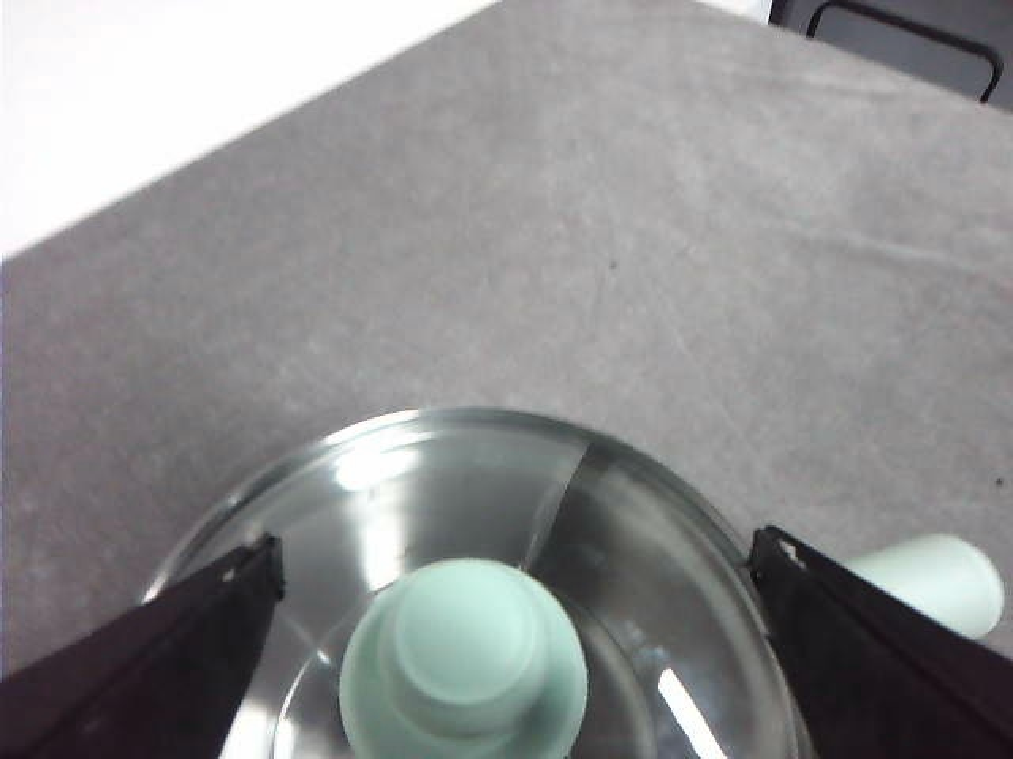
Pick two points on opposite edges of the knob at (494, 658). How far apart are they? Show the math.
True size ≈ 5.0 cm
Endpoints: (344, 658), (584, 658)
Apparent size = 584 − 344 = 240 px
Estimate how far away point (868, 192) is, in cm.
52.0
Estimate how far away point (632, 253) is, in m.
0.468
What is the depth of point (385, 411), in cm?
38.2
